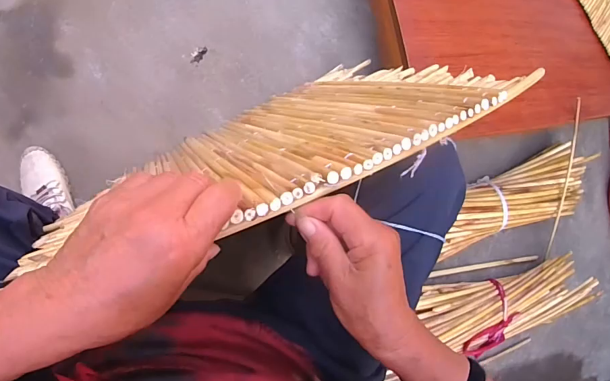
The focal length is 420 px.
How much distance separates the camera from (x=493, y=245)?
90.3 centimetres

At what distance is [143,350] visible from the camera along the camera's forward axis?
329mm

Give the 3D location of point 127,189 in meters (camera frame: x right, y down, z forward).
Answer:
(-0.102, 0.001, 0.225)

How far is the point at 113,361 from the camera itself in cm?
31.8

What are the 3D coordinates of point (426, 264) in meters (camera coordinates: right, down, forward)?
(0.125, 0.075, 0.404)

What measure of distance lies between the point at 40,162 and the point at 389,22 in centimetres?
65.9

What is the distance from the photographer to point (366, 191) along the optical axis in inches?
14.95

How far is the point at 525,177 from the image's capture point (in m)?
0.819

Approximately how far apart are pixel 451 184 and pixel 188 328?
27.6 cm

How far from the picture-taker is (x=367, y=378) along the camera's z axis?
1.393ft

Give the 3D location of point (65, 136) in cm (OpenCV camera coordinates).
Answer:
(-43.9, -9.6, 67.3)

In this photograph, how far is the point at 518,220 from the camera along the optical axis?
819mm

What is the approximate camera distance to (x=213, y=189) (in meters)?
0.233

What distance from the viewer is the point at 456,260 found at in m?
0.882
